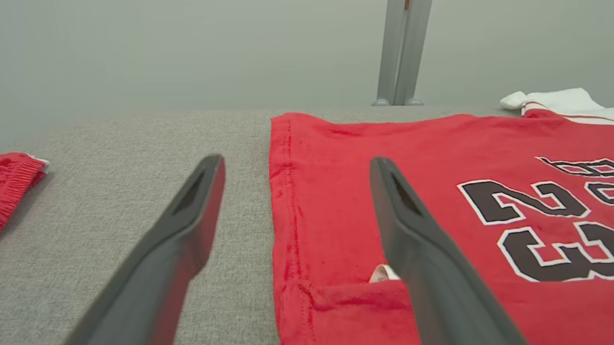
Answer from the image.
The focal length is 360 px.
<question>Is the metal post at (422, 1) in excess of 100 centimeters from the lens? (yes/no)</question>
<answer>no</answer>
<question>Distance from the pale wall at (109, 5) to the metal post at (422, 1)? (in centimeters) Roughly is fine. Digits only.</question>
<answer>55</answer>
<question>Pixel (476, 68) to pixel (590, 59), how far? (in centimeters) Roughly is fine. Digits only.</question>
<answer>22</answer>
<question>Which of these two is further from the camera: the pale wall at (109, 5), pixel (590, 59)?</question>
<answer>pixel (590, 59)</answer>
<question>Does the gap between the lens and pixel (593, 298) exceed 7.9 centimeters? (yes/no)</question>
<answer>yes</answer>
<question>Depth difference? pixel (446, 166) vs. pixel (205, 213). (in centimeters) Roughly is fine. Digits only.</question>
<answer>22</answer>
